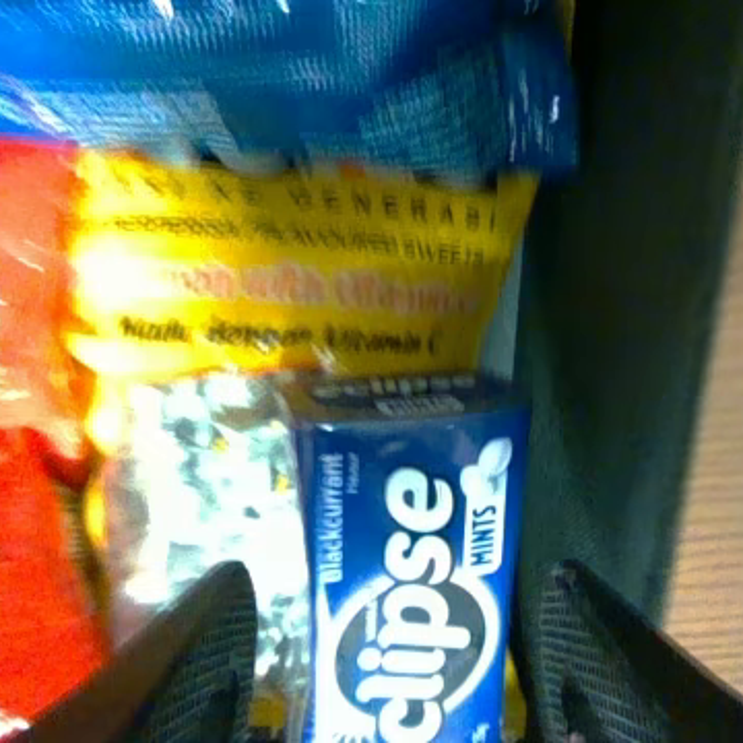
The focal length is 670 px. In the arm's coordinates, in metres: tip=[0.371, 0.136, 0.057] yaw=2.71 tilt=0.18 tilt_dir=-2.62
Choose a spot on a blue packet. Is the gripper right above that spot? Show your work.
Blue packet: at (409, 440)
Going straight down, the gripper lands at: (385, 580)
Offset right in the picture: about 0.004 m
Offset up in the picture: about 0.023 m
Picture right, in the arm's axes = (cos(yaw), sin(yaw)) = (cos(2.71), sin(2.71)) = (-0.908, 0.418)
Picture up, in the arm's axes = (-sin(yaw), cos(yaw)) = (-0.418, -0.908)
Move = offset right * picture right + offset up * picture up = 0.004 * (-0.908, 0.418) + 0.023 * (-0.418, -0.908) = (-0.013, -0.019) m
Target = tip + move = (0.371, 0.136) + (-0.013, -0.019) = (0.358, 0.117) m
Length of the move = sqrt((-0.013)^2 + (-0.019)^2) = 0.023 m
Lined up (within 0.02 m)? 0.023 >= 0.02, so no
